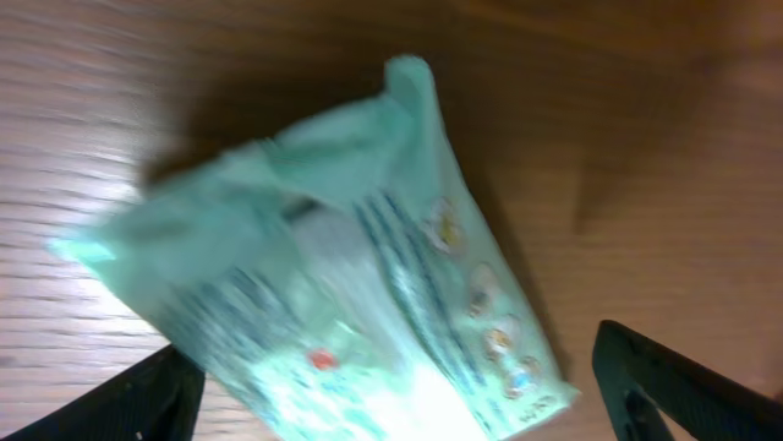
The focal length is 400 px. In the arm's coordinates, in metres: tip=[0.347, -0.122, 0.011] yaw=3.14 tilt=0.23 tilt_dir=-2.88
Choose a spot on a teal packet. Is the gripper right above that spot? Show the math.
Teal packet: pixel (306, 261)
Going straight down, the gripper lands at: (387, 364)
Error right in the picture ≈ -0.016 m
Error up in the picture ≈ 0.030 m
Picture right, in the arm's axes = (cos(yaw), sin(yaw)) = (cos(3.14), sin(3.14)) = (-1.000, 0.002)
Picture up, in the arm's axes = (-sin(yaw), cos(yaw)) = (-0.002, -1.000)
Move = error right × picture right + error up × picture up = -0.016 × (-1.000, 0.002) + 0.030 × (-0.002, -1.000) = (0.016, -0.030) m
Target = tip + move = (0.347, -0.122) + (0.016, -0.030) = (0.363, -0.152) m
Length of the move = √(0.016² + (-0.030)²) = 0.034 m
Lined up (within 0.02 m)? 0.034 ≥ 0.02, so no
